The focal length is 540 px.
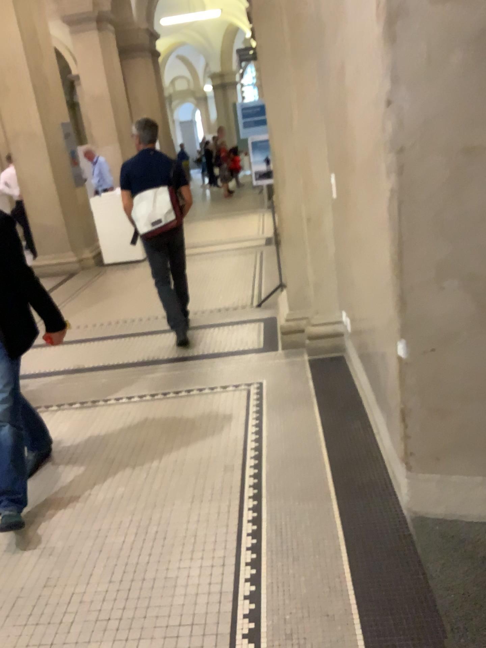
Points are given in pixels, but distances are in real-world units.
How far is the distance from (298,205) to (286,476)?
1966mm

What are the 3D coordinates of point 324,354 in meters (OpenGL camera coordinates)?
(0.57, -0.23, -3.86)

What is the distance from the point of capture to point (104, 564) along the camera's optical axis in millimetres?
2148

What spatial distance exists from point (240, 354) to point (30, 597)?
7.59 ft

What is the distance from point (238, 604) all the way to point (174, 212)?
3.13 m

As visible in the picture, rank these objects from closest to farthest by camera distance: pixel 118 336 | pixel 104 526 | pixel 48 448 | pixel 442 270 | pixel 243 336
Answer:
1. pixel 442 270
2. pixel 104 526
3. pixel 48 448
4. pixel 243 336
5. pixel 118 336

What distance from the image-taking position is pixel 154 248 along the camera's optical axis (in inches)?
171

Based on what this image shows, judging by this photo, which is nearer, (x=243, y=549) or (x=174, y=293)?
(x=243, y=549)

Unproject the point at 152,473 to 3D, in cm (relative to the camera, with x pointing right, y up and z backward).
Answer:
(-46, -76, -271)

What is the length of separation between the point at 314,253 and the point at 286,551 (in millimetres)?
2233

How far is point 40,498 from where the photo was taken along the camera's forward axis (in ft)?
8.61

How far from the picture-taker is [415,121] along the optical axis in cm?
170

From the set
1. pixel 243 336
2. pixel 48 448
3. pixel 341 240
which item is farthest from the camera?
pixel 243 336

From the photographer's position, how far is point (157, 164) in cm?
417

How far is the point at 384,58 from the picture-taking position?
1.66 m

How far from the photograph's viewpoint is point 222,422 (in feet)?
10.2

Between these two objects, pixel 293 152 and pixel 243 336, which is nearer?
pixel 293 152

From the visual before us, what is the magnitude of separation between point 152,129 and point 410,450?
10.6 ft

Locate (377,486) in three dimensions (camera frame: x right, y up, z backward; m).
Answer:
(0.58, -0.72, -2.38)

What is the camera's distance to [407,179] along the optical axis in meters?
1.77

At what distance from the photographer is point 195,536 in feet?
7.33

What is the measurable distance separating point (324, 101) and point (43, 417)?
2.54 meters

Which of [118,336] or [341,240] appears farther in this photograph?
[118,336]
